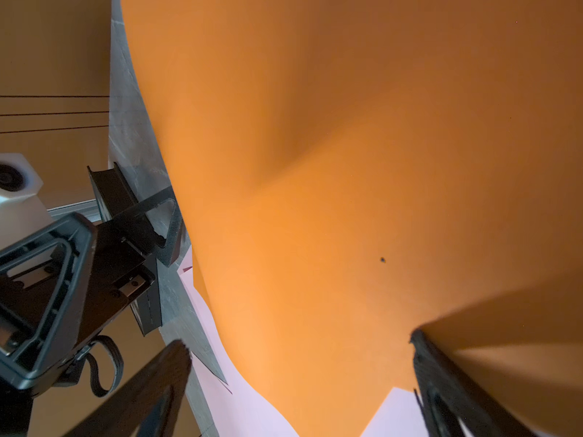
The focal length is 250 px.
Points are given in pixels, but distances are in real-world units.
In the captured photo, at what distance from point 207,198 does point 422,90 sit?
0.500 feet

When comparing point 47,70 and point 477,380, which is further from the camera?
point 47,70

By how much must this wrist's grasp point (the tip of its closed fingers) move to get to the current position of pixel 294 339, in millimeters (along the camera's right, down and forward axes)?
(-2, 22, 58)

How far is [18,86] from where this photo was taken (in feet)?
0.97

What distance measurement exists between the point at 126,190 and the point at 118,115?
4.61 inches

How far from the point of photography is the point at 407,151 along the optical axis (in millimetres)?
80

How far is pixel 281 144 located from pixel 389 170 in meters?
0.05

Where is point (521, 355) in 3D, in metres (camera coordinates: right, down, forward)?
(0.072, 0.040, 0.075)

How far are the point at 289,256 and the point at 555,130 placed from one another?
109 mm

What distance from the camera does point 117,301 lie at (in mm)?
197

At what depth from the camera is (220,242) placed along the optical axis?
191 mm

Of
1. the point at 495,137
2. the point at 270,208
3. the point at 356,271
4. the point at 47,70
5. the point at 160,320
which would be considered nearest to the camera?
the point at 495,137

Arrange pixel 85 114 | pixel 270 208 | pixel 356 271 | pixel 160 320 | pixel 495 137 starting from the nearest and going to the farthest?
pixel 495 137 < pixel 356 271 < pixel 270 208 < pixel 85 114 < pixel 160 320

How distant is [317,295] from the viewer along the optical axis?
12.9cm

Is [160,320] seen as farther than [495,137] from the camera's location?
Yes

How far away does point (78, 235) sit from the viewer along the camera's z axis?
0.448ft

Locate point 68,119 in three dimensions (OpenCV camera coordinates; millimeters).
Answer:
(-329, -136, 372)

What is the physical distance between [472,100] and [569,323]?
6.3 centimetres

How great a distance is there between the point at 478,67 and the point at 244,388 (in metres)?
0.31

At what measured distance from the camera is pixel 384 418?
12.5 centimetres

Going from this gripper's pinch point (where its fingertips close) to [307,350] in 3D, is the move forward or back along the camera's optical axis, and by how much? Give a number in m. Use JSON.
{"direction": "forward", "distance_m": 0.052}

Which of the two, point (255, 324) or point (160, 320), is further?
point (160, 320)

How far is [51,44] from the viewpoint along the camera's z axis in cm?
26.8

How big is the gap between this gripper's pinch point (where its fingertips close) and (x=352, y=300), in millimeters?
34

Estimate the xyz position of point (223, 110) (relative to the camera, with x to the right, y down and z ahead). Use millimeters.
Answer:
(-39, -58, 141)

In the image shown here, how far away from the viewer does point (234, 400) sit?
1.019 ft

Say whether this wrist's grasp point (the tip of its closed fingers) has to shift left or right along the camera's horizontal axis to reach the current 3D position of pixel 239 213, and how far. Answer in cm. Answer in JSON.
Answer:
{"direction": "left", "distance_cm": 3.7}
